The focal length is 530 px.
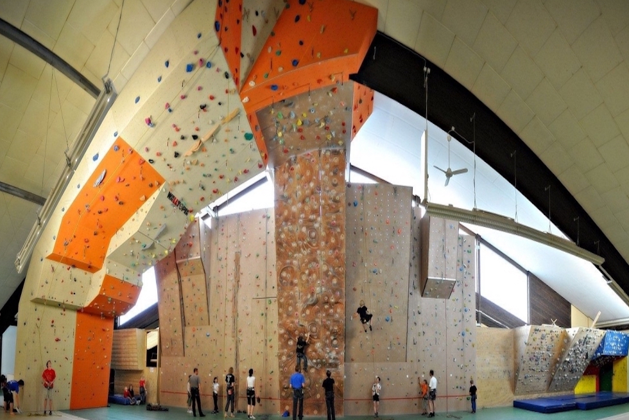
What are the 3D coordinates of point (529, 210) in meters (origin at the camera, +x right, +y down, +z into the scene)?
(5.17, 0.02, 12.57)

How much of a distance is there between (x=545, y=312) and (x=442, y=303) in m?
6.77

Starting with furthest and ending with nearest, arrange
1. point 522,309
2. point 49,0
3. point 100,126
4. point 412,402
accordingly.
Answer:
point 522,309 → point 412,402 → point 100,126 → point 49,0

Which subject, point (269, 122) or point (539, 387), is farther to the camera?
point (539, 387)

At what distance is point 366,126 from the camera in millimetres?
13790

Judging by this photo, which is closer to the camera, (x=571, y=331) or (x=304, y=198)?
(x=304, y=198)

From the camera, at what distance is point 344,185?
11808 mm

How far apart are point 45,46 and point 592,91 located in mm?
8609

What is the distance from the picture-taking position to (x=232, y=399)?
38.3 feet

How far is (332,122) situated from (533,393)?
10079 mm

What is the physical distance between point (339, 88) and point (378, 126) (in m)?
3.64

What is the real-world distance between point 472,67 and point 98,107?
5867 mm

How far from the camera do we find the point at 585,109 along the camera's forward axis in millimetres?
8045

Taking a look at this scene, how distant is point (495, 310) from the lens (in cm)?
1796

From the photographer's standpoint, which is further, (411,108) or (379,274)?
(379,274)

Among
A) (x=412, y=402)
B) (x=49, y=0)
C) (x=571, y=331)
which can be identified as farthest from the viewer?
(x=571, y=331)

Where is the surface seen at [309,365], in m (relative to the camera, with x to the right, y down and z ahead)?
(-0.11, 3.43, 11.57)

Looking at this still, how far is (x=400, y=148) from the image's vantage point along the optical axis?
14.0 metres

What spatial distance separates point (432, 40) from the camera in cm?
868

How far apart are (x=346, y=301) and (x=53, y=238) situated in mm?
6569

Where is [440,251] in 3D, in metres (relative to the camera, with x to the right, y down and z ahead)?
(3.22, 1.06, 13.39)

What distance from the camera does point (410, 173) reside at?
15.4 meters

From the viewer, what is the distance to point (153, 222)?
11.0 metres
